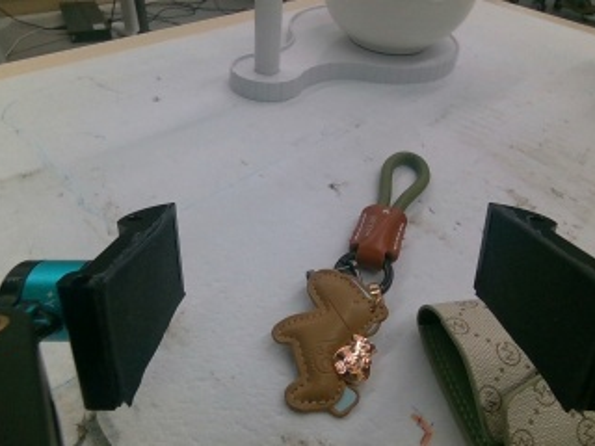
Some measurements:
**Question:** What's the depth of the brown leather keychain located at column 331, row 339 in this frame? A rough figure will do. Answer in a sentence.
**Answer:** Seen from the camera, the brown leather keychain located at column 331, row 339 lies at a depth of 6 inches.

**Question:** How far is pixel column 15, row 227 from where the picture was taken? A rough figure will do. Answer in a sentence.
**Answer:** The z-distance from the camera to pixel column 15, row 227 is 8 inches.

**Question:** How far away does pixel column 64, row 428 sit from the point where this was shot? A rough figure will do. Answer in a sentence.
**Answer:** From the viewpoint of this photo, pixel column 64, row 428 is 5 inches away.

**Question:** Give me the direct distance from the brown leather keychain located at column 331, row 339 to pixel column 30, row 127. A rough figure will do. Answer in a sentence.
**Answer:** The actual distance between the brown leather keychain located at column 331, row 339 and pixel column 30, row 127 is close to 9 inches.

